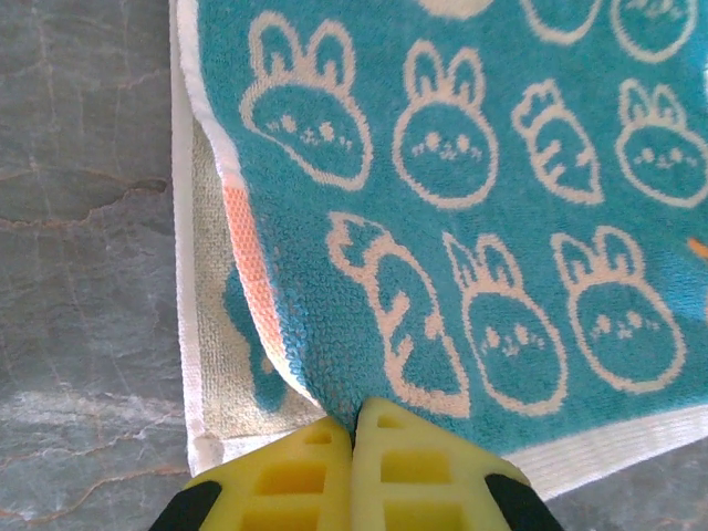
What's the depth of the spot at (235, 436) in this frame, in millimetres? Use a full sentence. The range from the camera to the spot at (235, 436) is 160 millimeters.
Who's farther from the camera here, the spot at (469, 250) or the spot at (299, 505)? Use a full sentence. Of the spot at (469, 250) and the spot at (299, 505), the more distant from the viewpoint is the spot at (469, 250).
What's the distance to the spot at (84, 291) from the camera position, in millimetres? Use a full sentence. The image puts the spot at (84, 291) at a depth of 140 millimeters.
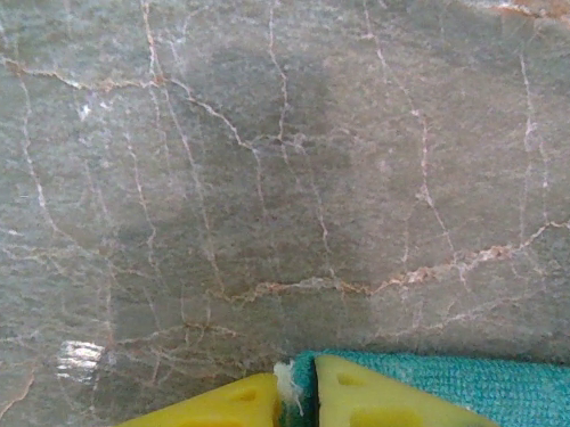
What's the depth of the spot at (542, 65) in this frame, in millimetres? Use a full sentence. The range from the camera to the spot at (542, 65) is 85 millimeters.
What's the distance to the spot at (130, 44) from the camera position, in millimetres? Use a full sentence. The image puts the spot at (130, 44) at a depth of 79 millimeters.
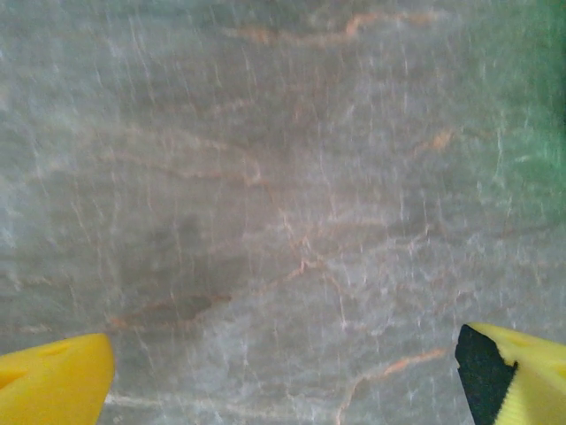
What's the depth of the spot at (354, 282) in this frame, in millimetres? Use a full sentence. The range from the camera to the spot at (354, 282) is 252 millimeters.
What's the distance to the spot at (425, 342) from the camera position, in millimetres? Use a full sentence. The image puts the spot at (425, 342) at a depth of 266 millimeters.
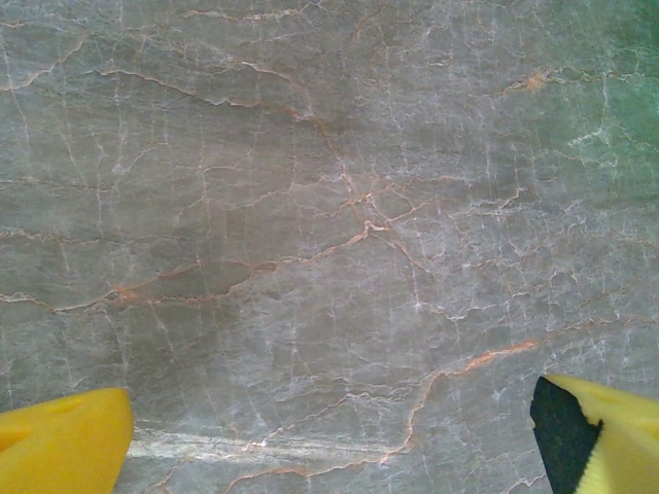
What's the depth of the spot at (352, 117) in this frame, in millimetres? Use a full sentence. The range from the camera to the spot at (352, 117) is 217 millimeters.
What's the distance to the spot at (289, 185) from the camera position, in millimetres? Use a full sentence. The image puts the spot at (289, 185) at a depth of 205 millimeters.
